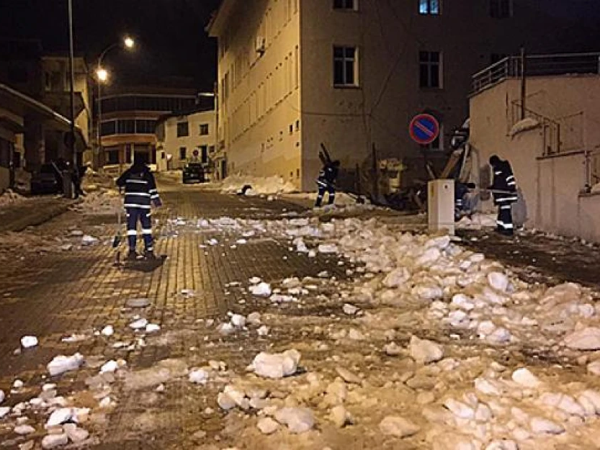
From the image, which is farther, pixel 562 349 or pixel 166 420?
pixel 562 349

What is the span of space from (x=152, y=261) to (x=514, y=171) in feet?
31.7

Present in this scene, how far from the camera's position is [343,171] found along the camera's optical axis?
37.2 meters

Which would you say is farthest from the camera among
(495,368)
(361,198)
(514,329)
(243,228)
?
(361,198)

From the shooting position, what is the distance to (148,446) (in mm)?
4671

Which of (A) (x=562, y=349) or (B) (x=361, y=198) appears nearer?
(A) (x=562, y=349)

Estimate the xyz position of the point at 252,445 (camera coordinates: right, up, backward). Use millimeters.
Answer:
(-287, -1332, -4603)

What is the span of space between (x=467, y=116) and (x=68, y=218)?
2207cm

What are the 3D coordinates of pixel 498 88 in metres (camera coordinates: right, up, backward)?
(5.35, 3.68, -20.55)

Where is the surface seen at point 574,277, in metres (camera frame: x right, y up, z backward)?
(3.83, -0.73, -10.66)

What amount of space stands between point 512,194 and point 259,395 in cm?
1194

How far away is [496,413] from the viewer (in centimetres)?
495

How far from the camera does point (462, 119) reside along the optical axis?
39.1m

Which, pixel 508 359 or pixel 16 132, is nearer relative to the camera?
pixel 508 359

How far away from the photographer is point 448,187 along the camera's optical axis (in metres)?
15.9

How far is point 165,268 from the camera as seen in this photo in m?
12.5

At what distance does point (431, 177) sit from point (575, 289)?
36.7 ft

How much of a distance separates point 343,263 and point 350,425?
7.75 meters

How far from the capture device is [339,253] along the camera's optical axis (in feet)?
46.0

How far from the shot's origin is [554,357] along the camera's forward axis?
6510 millimetres

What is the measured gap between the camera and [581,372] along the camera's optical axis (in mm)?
5991

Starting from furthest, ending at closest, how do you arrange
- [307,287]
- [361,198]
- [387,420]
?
[361,198] > [307,287] > [387,420]

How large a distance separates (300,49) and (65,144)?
2421cm
